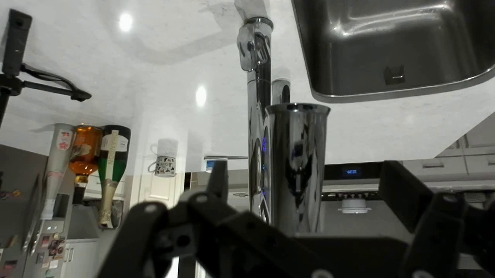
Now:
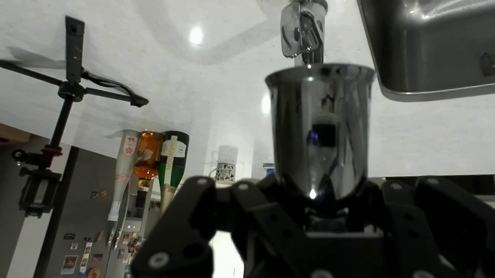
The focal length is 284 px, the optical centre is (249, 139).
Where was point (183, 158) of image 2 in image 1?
[125, 152]
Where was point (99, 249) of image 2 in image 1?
[12, 255]
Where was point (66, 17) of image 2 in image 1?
[11, 10]
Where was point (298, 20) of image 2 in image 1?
[253, 40]
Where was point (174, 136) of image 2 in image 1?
[116, 131]
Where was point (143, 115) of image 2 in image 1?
[80, 109]
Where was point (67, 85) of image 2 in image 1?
[2, 78]
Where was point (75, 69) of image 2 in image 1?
[14, 62]
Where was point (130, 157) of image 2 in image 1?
[64, 152]
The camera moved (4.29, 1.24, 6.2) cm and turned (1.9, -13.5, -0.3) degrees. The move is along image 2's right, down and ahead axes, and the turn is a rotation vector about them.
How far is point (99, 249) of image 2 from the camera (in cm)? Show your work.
Same point in image 1: (12, 255)
Lens distortion: small
Corrected for the turn = (12, 255) rotated by (-1.9, 13.5, 0.3) degrees = (106, 247)
Shift in x = 106 - 99 = 7 px, too small to triangulate
Depth ≈ 294.1 cm
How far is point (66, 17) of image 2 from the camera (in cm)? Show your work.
Same point in image 1: (11, 10)
Lens distortion: small
Corrected for the turn = (11, 10) rotated by (-1.9, 13.5, 0.3) degrees = (110, 38)
Shift in x = 110 - 66 = 44 px
Pixels from centre = 110 - 249 = -139 px
Depth = (focal length * move right - pixels from centre * move ahead) / shift = (284 * 4.29 - (-139) * 6.2) / 44 = (1218.36 - (-861.8)) / 44 = 2080.16 / 44 = 47.3 cm
